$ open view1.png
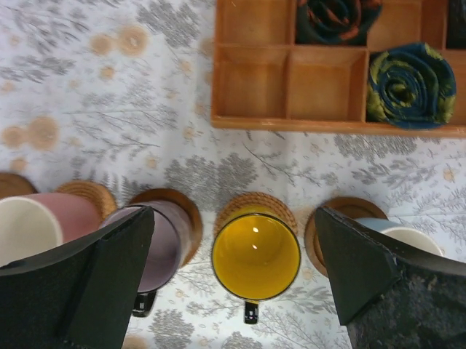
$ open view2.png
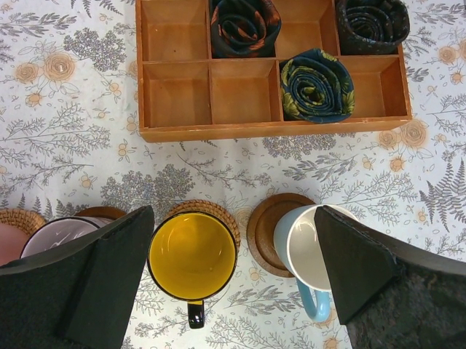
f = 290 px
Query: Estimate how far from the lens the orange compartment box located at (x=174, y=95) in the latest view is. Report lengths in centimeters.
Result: Roughly 38.7 centimeters from the viewpoint.
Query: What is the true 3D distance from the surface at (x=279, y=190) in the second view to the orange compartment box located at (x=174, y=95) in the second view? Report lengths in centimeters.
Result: About 19.3 centimeters, straight-line.
